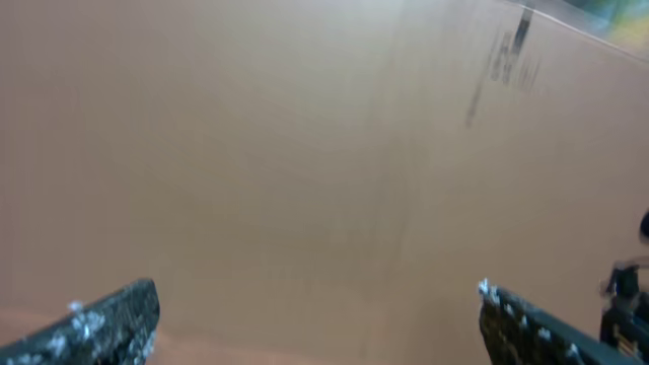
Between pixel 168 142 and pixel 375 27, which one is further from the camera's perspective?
pixel 375 27

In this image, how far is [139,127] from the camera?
52.6 centimetres

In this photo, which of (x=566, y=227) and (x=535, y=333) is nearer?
(x=535, y=333)

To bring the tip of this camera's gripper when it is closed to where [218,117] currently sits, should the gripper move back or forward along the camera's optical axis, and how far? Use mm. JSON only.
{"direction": "forward", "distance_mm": 452}

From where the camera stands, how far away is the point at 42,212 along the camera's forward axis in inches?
20.40

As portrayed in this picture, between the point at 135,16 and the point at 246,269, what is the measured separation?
448mm

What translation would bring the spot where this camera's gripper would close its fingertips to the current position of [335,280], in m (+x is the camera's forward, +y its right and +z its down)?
(0.533, 0.019, 0.152)

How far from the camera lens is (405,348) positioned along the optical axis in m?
0.68

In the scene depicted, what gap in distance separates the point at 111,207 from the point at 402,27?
1.915ft

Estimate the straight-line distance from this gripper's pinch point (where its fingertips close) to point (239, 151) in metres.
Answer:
0.50

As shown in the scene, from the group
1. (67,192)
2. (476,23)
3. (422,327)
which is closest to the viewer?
(67,192)

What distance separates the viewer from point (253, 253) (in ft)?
1.94

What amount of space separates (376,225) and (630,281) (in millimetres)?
360

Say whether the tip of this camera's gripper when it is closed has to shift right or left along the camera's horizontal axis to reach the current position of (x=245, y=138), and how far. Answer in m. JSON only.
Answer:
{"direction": "left", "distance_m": 0.135}

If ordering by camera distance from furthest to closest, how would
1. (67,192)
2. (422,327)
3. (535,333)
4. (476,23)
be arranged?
(422,327)
(476,23)
(67,192)
(535,333)

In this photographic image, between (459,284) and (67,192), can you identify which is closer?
(67,192)

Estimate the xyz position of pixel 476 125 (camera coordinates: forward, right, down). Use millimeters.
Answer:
(636, 292, -112)

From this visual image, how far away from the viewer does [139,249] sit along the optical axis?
553 mm

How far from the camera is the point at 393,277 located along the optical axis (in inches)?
25.60

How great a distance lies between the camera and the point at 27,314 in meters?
0.51

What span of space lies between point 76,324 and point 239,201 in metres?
0.52

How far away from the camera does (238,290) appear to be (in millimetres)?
594

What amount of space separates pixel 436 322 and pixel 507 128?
422 millimetres

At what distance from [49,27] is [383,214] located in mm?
614

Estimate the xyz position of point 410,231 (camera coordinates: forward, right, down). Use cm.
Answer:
(64.2, 16.5, 9.5)

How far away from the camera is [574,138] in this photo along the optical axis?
678 millimetres

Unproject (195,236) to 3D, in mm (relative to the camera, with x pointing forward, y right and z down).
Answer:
(567, -225, 93)
